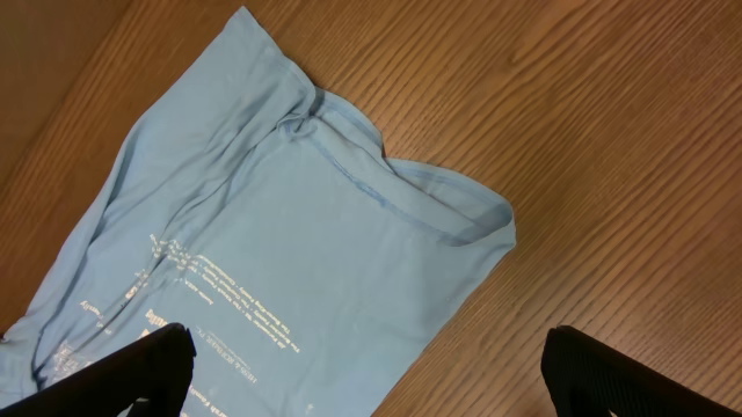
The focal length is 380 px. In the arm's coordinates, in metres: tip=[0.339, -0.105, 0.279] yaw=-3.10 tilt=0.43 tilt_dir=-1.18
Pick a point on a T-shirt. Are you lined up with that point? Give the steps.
T-shirt: pixel (310, 247)
Going straight down, the gripper lands at: (413, 233)
Offset right in the image ≈ -0.109 m
Offset up in the image ≈ -0.017 m
Image right, in the arm's axes = (cos(yaw), sin(yaw)) = (cos(-3.10), sin(-3.10)) = (-0.999, -0.042)
Image up, in the arm's axes = (-sin(yaw), cos(yaw)) = (0.042, -0.999)
Move = offset right × image right + offset up × image up = -0.109 × (-0.999, -0.042) + (-0.017) × (0.042, -0.999) = (0.108, 0.022) m
New position = tip + move = (0.339, -0.105) + (0.108, 0.022) = (0.447, -0.083) m
Length of the move = √(0.108² + 0.022²) = 0.110 m
Lined up (within 0.02 m)? 0.110 ≥ 0.02, so no
